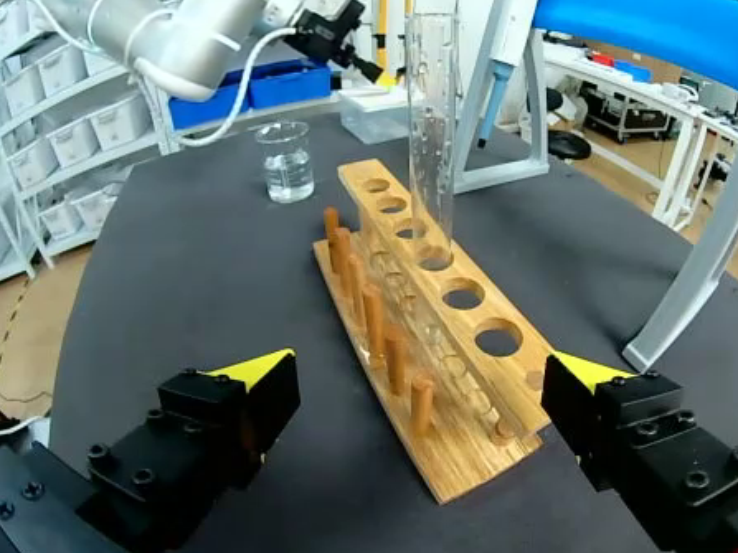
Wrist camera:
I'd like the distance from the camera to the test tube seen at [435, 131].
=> 13.1 cm.
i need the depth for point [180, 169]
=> 52.9 cm.
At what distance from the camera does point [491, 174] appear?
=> 40.4 cm.
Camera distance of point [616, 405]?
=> 6.0 cm.
